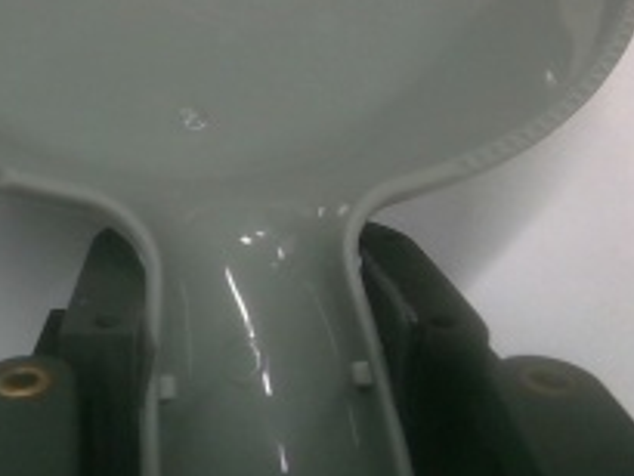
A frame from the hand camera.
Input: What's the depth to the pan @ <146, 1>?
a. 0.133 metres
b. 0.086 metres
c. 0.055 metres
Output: a
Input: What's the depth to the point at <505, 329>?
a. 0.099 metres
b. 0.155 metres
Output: b
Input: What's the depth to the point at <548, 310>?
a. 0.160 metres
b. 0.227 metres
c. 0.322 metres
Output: a
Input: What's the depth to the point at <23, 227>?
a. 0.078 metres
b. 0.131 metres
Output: b
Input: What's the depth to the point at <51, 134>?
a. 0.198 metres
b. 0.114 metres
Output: b
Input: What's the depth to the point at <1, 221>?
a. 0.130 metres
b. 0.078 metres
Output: a
